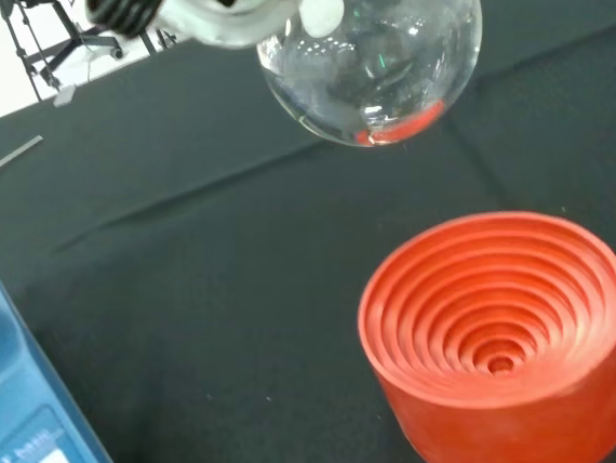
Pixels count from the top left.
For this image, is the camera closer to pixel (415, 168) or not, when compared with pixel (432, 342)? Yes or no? no
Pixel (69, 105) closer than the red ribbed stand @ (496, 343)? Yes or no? no
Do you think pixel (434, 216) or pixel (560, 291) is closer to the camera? Between pixel (434, 216) and pixel (560, 291), the one closer to the camera is pixel (560, 291).
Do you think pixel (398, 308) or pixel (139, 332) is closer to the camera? Weighing pixel (398, 308) against pixel (139, 332) for camera distance, the nearer is pixel (398, 308).
